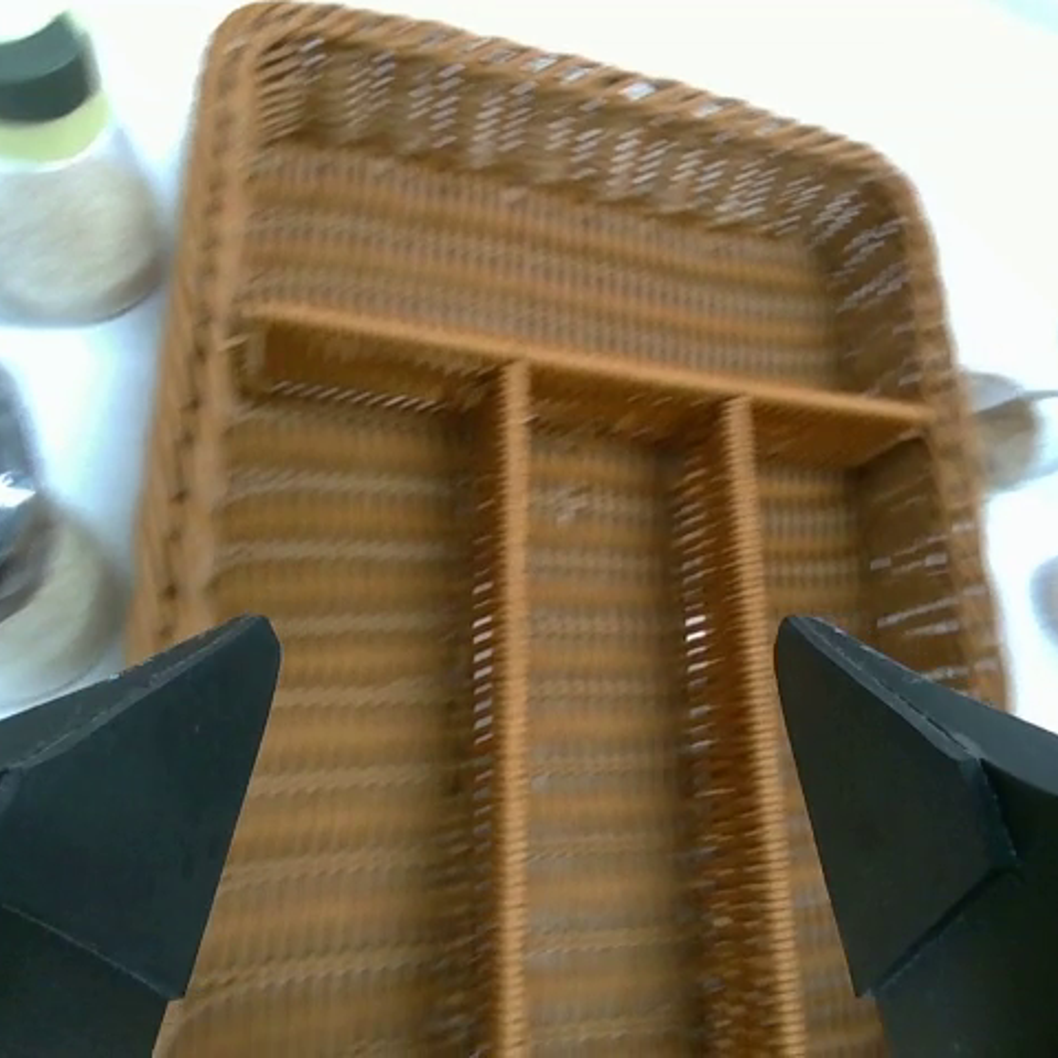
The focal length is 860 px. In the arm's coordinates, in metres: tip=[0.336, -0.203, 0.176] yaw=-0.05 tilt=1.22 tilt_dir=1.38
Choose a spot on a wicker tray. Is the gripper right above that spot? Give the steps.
Wicker tray: at (558, 386)
Spot straight below the gripper: (377, 725)
Gap right in the image ≈ 0.050 m
Gap up in the image ≈ 0.114 m
Image right, in the arm's axes = (cos(yaw), sin(yaw)) = (cos(-0.05), sin(-0.05)) = (0.999, -0.050)
Image up, in the arm's axes = (-sin(yaw), cos(yaw)) = (0.050, 0.999)
Move = gap right × image right + gap up × image up = 0.050 × (0.999, -0.050) + 0.114 × (0.050, 0.999) = (0.056, 0.111) m
Goal = tip + move = (0.336, -0.203) + (0.056, 0.111) = (0.392, -0.092) m
Length of the move = √(0.056² + 0.111²) = 0.124 m
Lined up (within 0.02 m)? 0.124 ≥ 0.02, so no
